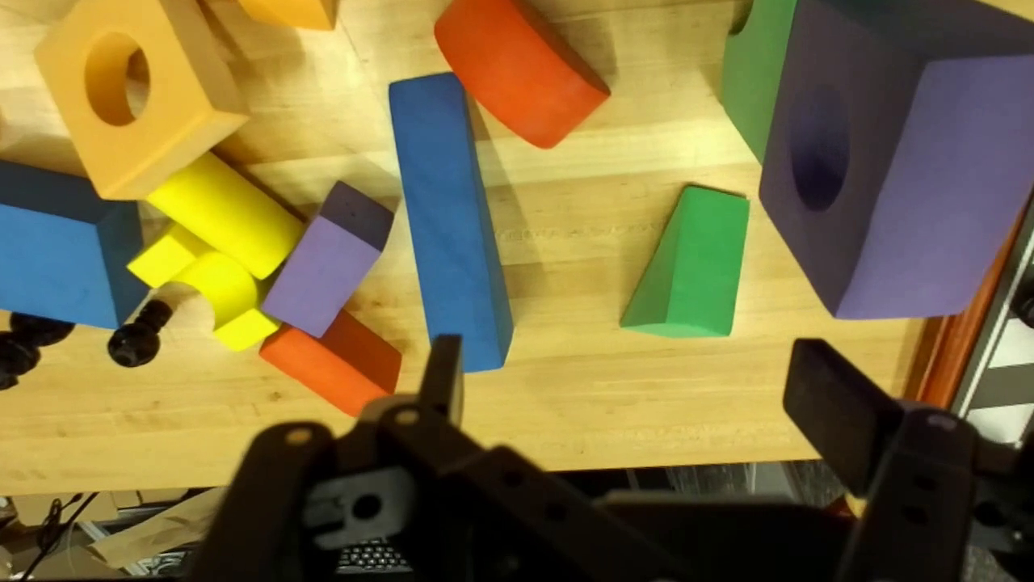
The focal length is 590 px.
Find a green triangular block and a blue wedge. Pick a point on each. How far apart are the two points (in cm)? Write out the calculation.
Green triangular block: pixel (707, 263), depth ~ 30.6 cm
Blue wedge: pixel (449, 217), depth ~ 29.1 cm
Offset across the image ~ 13.3 cm
Depth offset = 30.6 - 29.1 = 1.5 cm
Distance = sqrt(offset across the image**2 + depth offset**2) = sqrt(13.3**2 + 1.5**2) = 13.4 cm
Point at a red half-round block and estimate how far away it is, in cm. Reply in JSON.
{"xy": [518, 69], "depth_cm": 24.0}
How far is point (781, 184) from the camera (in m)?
0.207
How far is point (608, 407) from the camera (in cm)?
42.7
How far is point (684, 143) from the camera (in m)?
0.300
